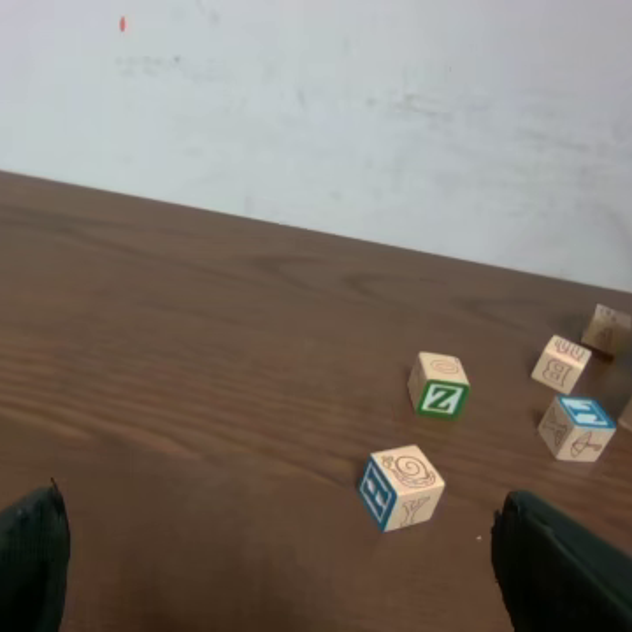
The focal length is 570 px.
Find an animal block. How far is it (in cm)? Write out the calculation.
Pixel: (608, 327)
Opposite edges: (599, 350), (617, 311)
Size in pixels = sqrt((617 - 599)^2 + (350 - 311)^2) = 43 px
Physical size: about 3.8 cm
Distance from the camera = focal length * physical size / size in pixels = 570 * 3.8 / 43 = 50.4 cm
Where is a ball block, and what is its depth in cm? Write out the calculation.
Pixel: (562, 362)
Opposite edges: (551, 385), (572, 343)
Size in pixels = sqrt((572 - 551)^2 + (385 - 343)^2) = 47 px
Physical size: about 3.6 cm
Distance from the camera = focal length * physical size / size in pixels = 570 * 3.6 / 47 = 43.7 cm
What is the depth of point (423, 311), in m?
0.499
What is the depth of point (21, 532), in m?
0.079
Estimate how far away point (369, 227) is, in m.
0.596
